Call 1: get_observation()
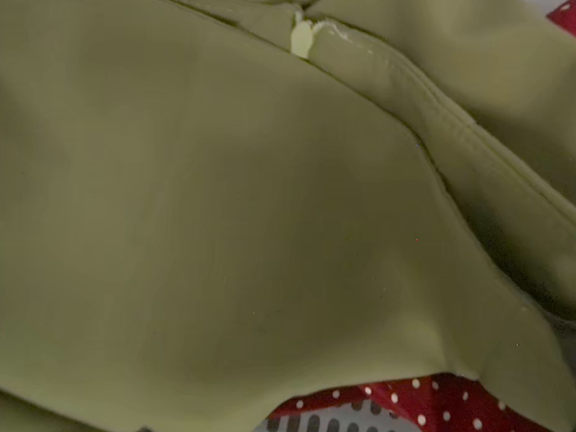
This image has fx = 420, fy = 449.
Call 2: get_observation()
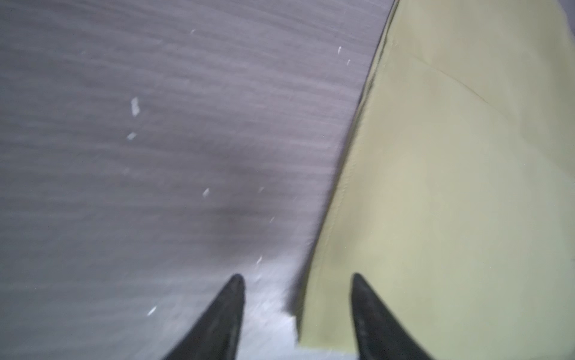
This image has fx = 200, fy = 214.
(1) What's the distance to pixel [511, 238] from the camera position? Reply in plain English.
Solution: The camera is 21.9 centimetres from pixel [511, 238].
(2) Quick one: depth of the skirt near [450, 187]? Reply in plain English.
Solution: Estimated at 19.9 centimetres.
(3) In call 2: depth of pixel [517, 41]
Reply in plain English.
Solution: The depth is 25.3 centimetres.
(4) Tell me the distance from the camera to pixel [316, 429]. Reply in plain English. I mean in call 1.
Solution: 19.8 centimetres.
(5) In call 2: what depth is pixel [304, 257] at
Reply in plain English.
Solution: Estimated at 15.2 centimetres.
